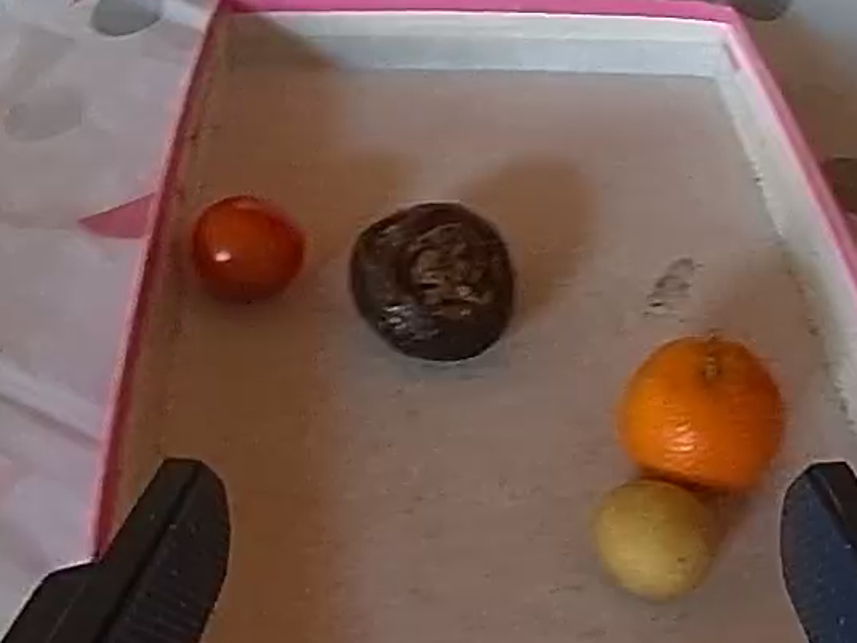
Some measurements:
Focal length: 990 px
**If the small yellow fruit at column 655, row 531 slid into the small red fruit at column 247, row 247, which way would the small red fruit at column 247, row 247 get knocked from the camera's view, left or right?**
left

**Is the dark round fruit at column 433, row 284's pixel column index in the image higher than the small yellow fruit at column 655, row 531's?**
no

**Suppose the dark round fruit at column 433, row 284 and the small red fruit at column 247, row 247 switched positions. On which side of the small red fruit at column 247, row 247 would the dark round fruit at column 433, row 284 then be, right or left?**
left

